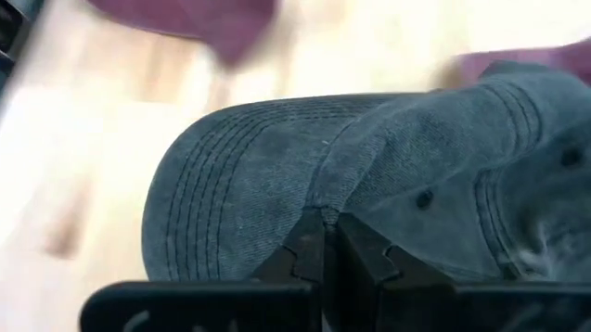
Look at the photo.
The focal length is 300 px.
**Straight-line distance, the crown near column 391, row 149 to the point at column 401, row 84? Measure in mm.**
187 mm

**Straight-line distance, the point at column 109, row 148 to the point at column 171, row 195? Measure in mm.**
153 mm

**Straight-line distance, the point at column 241, row 236 to the point at column 16, row 132? Measure in mm.**
239 mm

**Straight-line distance, the point at column 51, row 222 to the point at column 380, row 88? Measure in mm.**
283 mm

**Say the depth of the crown near column 391, row 149. Measure in mm.**
114 mm

**Camera distance of the point at column 401, row 84? Measure in mm.**
277 mm

**Looking at this photo, would you say the point at column 109, row 148 is nearer to the camera than the point at column 241, row 236? Reply YES or NO.**
NO

**Of the point at column 51, row 222 and the point at column 171, row 195, which lies nearer to the camera?**
the point at column 171, row 195

